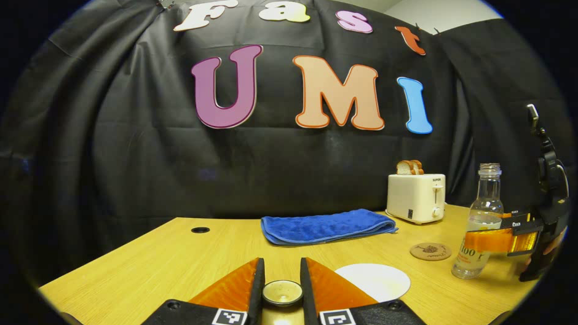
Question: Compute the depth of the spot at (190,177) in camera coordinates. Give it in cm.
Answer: Roughly 60.0 cm.

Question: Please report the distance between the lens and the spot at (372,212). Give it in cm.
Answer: Roughly 53.2 cm.

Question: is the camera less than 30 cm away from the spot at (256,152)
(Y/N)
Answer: N

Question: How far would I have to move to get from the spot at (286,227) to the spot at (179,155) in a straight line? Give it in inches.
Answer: approx 17.4 in

